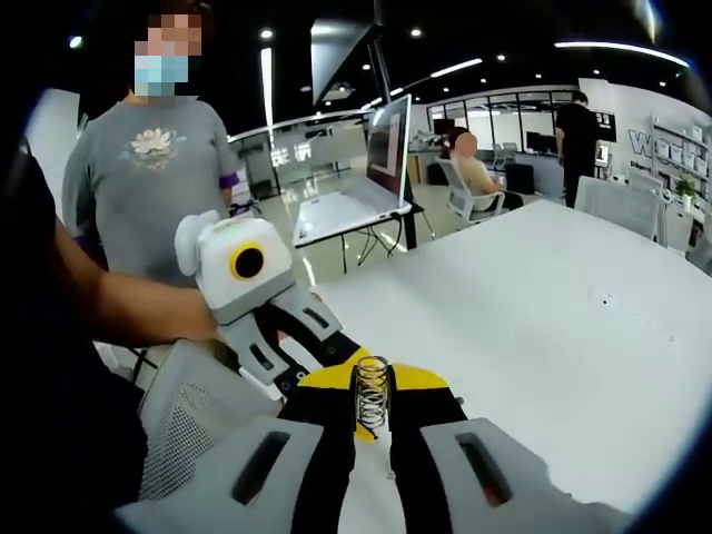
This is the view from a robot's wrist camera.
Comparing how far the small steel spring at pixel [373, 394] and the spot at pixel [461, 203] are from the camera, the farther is the spot at pixel [461, 203].
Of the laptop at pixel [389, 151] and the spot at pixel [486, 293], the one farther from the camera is the laptop at pixel [389, 151].
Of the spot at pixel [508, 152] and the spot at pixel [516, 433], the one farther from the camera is the spot at pixel [508, 152].
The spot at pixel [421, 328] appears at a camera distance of 15.3 inches.
